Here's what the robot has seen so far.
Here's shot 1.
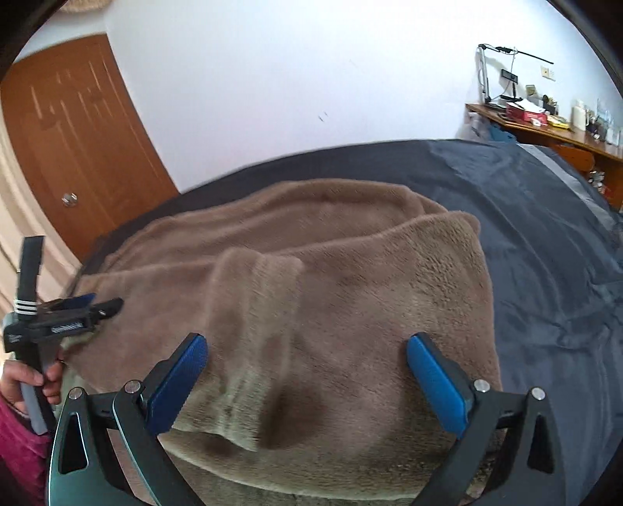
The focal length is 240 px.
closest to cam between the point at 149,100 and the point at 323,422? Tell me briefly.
The point at 323,422 is nearer the lens.

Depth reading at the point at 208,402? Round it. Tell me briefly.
It's roughly 10 cm from the lens.

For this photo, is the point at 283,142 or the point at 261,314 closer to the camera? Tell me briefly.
The nearer one is the point at 261,314.

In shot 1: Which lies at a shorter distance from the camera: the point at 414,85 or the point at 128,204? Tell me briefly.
The point at 414,85 is nearer the lens.

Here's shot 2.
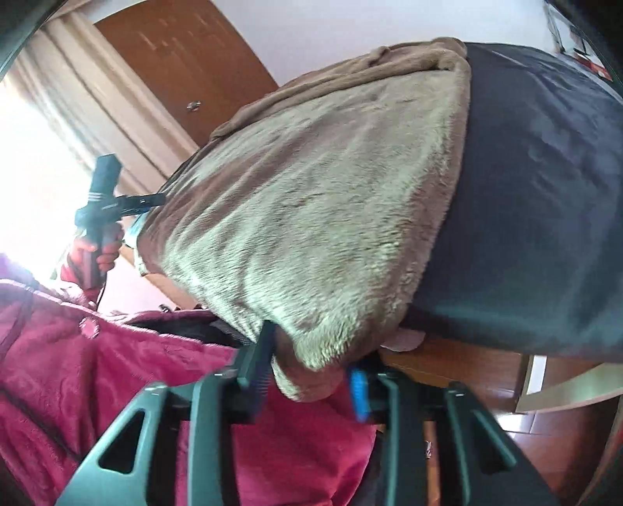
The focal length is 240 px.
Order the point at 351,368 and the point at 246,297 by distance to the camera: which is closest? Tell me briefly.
The point at 351,368 is closer.

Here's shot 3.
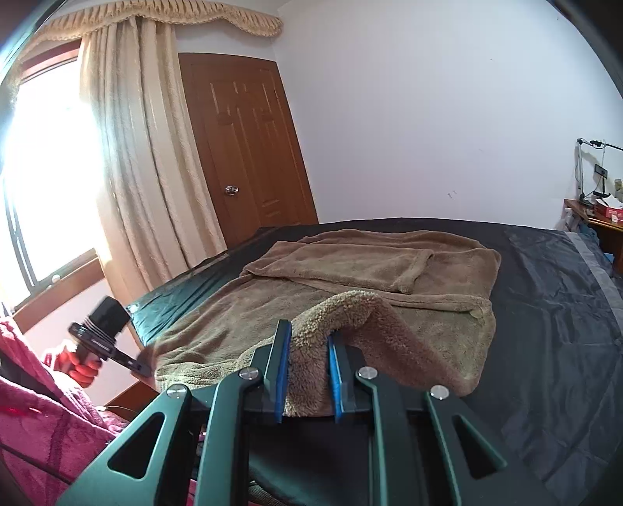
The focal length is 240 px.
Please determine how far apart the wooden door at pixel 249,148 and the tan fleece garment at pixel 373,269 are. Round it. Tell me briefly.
Around 158 cm, point to point.

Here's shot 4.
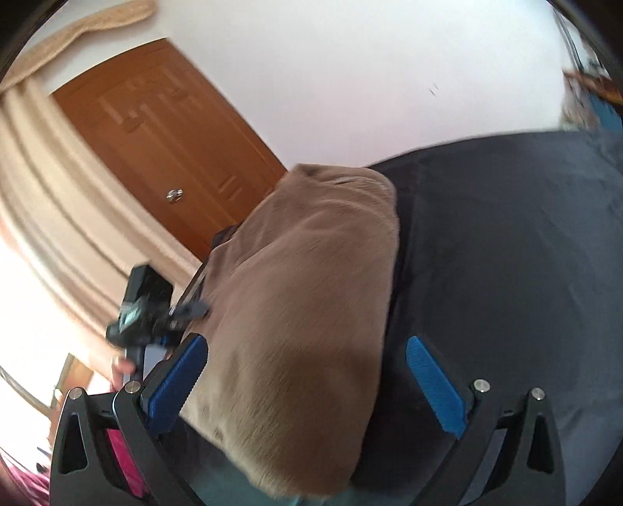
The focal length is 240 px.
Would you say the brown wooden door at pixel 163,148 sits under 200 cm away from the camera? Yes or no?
Yes

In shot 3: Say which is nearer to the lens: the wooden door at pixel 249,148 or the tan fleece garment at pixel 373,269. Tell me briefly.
The tan fleece garment sits closer.

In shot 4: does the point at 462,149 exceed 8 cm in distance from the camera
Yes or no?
Yes

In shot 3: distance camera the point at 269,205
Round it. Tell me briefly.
Roughly 180 cm from the viewpoint.

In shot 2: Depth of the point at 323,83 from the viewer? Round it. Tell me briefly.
Roughly 26 cm.

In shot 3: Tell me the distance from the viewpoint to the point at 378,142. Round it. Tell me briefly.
Roughly 157 cm from the viewpoint.

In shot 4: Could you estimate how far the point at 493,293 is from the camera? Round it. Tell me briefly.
Approximately 12 cm.

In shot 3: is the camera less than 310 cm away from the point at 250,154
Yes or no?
Yes

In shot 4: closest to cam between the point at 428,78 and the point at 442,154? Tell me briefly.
The point at 442,154, it seems.

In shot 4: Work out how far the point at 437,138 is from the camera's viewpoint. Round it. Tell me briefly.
107 cm or so.

